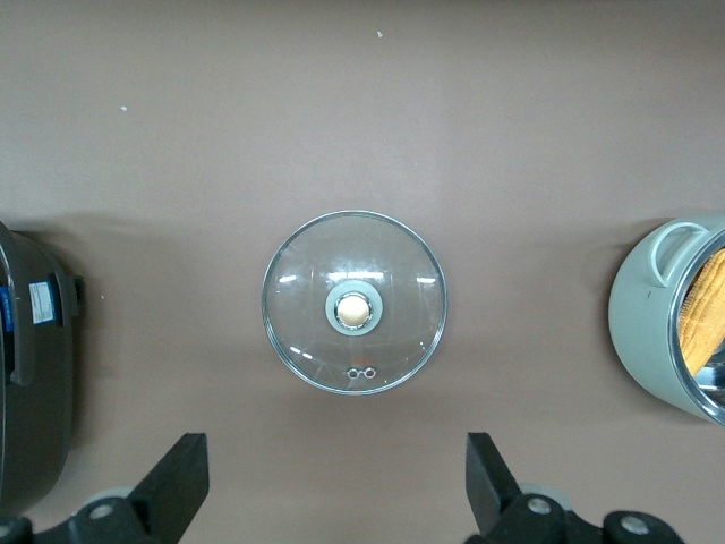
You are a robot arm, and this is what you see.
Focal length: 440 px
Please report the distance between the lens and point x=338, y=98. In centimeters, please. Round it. 55 cm
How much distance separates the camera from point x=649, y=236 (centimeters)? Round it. 53 cm
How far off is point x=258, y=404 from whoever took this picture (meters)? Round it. 0.58 m
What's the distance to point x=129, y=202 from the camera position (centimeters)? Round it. 56 cm
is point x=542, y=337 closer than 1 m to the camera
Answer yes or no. yes
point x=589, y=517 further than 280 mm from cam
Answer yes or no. yes
